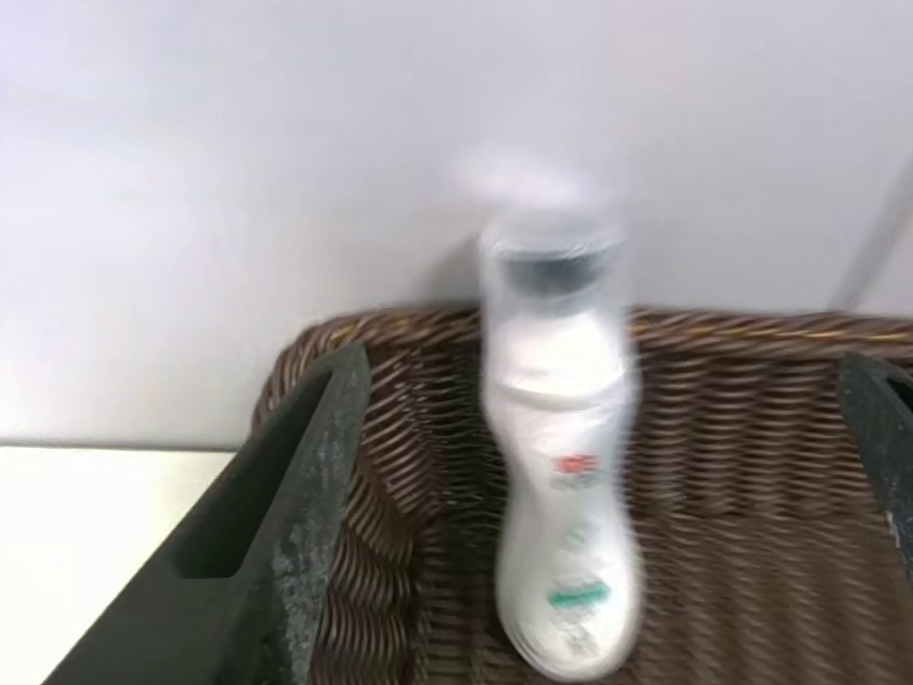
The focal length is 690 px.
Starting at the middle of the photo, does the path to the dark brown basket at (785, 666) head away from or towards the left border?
away from
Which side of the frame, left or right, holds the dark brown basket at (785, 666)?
right
